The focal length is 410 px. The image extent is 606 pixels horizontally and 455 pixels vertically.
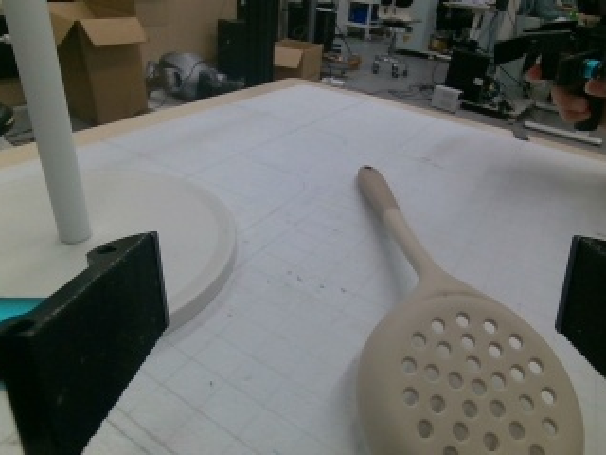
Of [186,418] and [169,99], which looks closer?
[186,418]

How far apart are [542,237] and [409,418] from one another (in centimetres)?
26.2

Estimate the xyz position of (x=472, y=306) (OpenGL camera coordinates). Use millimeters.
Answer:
(83, -38, -198)

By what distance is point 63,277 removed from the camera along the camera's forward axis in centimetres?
24.7

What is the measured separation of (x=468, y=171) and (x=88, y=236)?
0.39 metres

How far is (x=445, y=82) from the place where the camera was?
9.842 feet

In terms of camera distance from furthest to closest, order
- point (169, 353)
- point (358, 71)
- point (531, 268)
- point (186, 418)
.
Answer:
point (358, 71) → point (531, 268) → point (169, 353) → point (186, 418)

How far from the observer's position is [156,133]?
478mm

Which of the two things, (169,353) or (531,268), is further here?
(531,268)

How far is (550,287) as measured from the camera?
0.962ft

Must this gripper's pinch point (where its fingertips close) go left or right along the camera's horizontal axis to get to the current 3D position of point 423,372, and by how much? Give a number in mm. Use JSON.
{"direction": "right", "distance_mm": 38}

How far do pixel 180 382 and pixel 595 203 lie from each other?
1.459 feet

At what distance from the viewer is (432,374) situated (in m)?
0.18

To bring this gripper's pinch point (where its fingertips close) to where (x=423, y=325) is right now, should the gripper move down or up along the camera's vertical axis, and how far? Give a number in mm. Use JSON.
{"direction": "down", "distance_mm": 38}

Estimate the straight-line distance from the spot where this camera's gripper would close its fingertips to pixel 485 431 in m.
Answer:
0.11

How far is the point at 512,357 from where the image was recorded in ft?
0.60

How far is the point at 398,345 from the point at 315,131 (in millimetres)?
390

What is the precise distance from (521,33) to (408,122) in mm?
202

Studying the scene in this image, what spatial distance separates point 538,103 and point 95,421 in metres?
3.83

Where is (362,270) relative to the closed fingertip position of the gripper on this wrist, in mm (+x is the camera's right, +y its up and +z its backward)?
(28, -23, -180)

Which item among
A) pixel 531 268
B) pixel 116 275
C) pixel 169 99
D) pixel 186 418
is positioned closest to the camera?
pixel 116 275

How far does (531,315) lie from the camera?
0.871 ft

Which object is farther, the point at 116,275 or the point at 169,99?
the point at 169,99

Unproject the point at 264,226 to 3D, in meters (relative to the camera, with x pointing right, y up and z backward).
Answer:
(-0.031, 0.001, -0.331)

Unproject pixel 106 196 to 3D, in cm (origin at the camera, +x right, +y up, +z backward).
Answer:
(-15.4, 2.5, -32.8)

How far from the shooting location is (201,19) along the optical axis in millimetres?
3007

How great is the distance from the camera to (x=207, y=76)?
8.112ft
